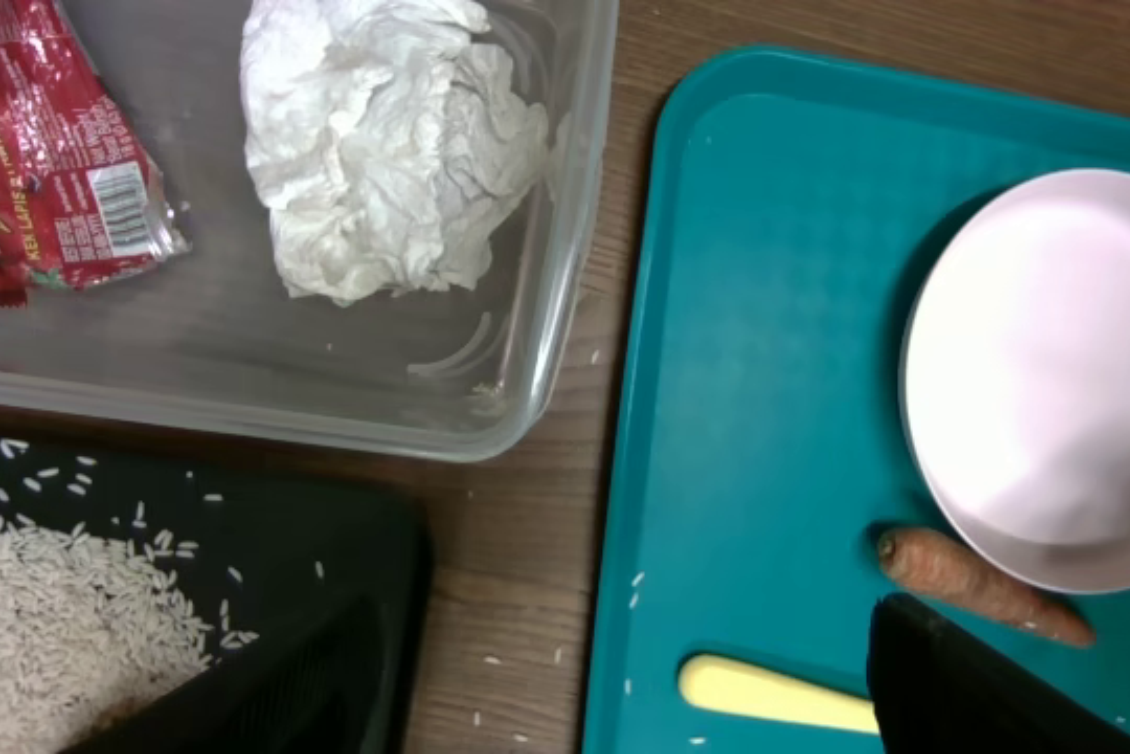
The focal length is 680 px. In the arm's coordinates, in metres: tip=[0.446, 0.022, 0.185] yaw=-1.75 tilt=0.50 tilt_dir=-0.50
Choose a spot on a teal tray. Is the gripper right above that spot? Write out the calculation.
Teal tray: at (829, 160)
Spot straight below the gripper: (548, 468)
Error right in the picture ≈ 0.121 m
Error up in the picture ≈ 0.134 m
Picture right, in the arm's axes = (cos(yaw), sin(yaw)) = (cos(-1.75), sin(-1.75)) = (-0.178, -0.984)
Picture up, in the arm's axes = (-sin(yaw), cos(yaw)) = (0.984, -0.178)
Move = error right * picture right + error up * picture up = 0.121 * (-0.178, -0.984) + 0.134 * (0.984, -0.178) = (0.110, -0.143) m
Target = tip + move = (0.446, 0.022) + (0.110, -0.143) = (0.556, -0.121) m
Distance to move = sqrt(0.110^2 + (-0.143)^2) = 0.180 m
Lined up (within 0.02 m)? 0.180 >= 0.02, so no
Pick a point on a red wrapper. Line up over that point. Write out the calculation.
Red wrapper: at (63, 208)
Spot straight below the gripper: (548, 468)
Error right in the picture ≈ -0.174 m
Error up in the picture ≈ 0.096 m
Picture right, in the arm's axes = (cos(yaw), sin(yaw)) = (cos(-1.75), sin(-1.75)) = (-0.178, -0.984)
Picture up, in the arm's axes = (-sin(yaw), cos(yaw)) = (0.984, -0.178)
Move = error right * picture right + error up * picture up = -0.174 * (-0.178, -0.984) + 0.096 * (0.984, -0.178) = (0.125, 0.154) m
Target = tip + move = (0.446, 0.022) + (0.125, 0.154) = (0.571, 0.176) m
Distance to move = sqrt(0.125^2 + 0.154^2) = 0.198 m
Lined up already (within 0.02 m)? 0.198 >= 0.02, so no
